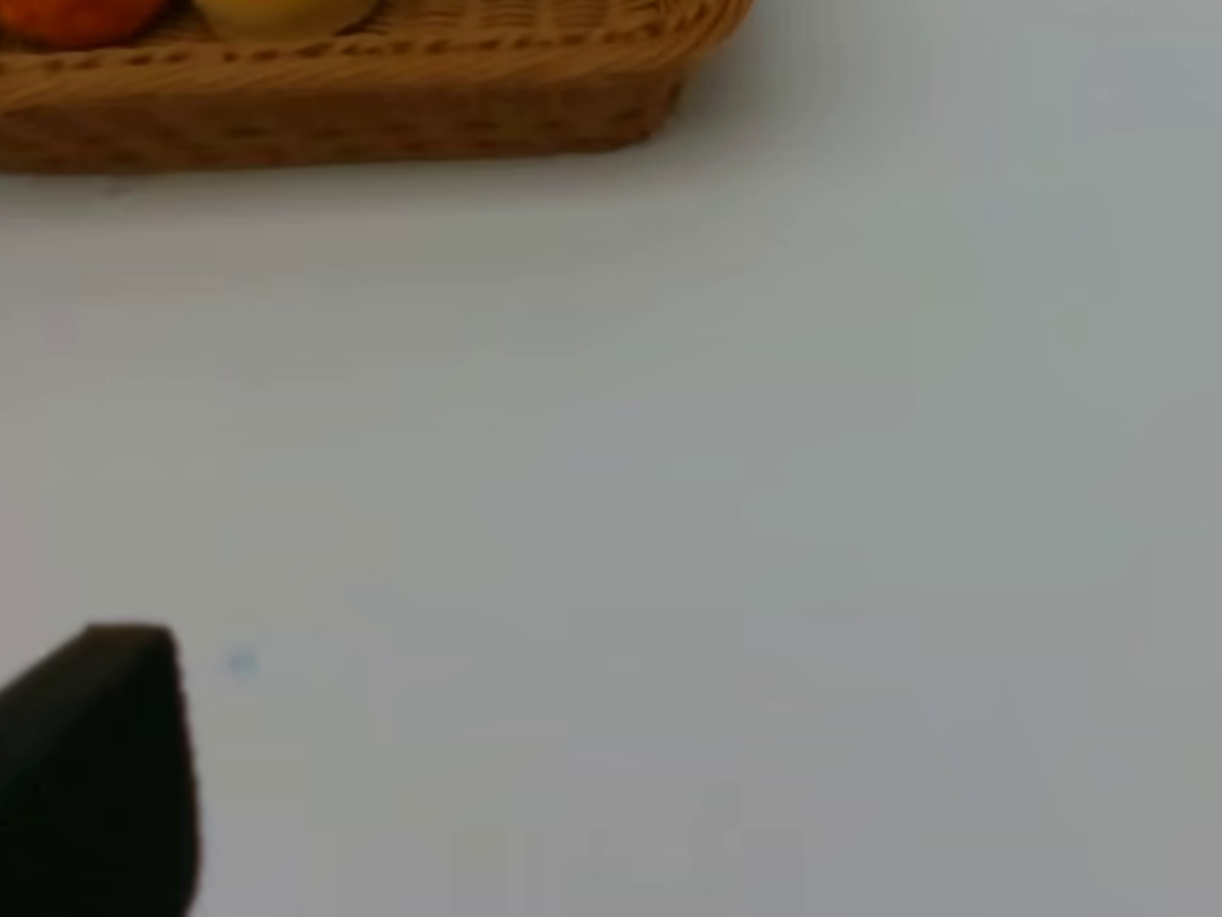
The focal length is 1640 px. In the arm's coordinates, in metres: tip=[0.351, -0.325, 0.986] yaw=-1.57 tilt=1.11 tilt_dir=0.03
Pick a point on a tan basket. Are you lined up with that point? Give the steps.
Tan basket: pixel (309, 75)
Spot straight below the gripper: below the picture
Gap right in the picture: about -0.140 m
Gap up in the picture: about 0.302 m
Picture right, in the arm's axes = (cos(yaw), sin(yaw)) = (cos(-1.57), sin(-1.57)) = (0.001, -1.000)
Picture up, in the arm's axes = (-sin(yaw), cos(yaw)) = (1.000, 0.001)
Move = gap right * picture right + gap up * picture up = -0.140 * (0.001, -1.000) + 0.302 * (1.000, 0.001) = (0.302, 0.140) m
Target = tip + move = (0.351, -0.325) + (0.302, 0.140) = (0.653, -0.185) m
Distance to move = sqrt(0.302^2 + 0.140^2) = 0.333 m
Lined up (within 0.02 m)? 0.333 >= 0.02, so no
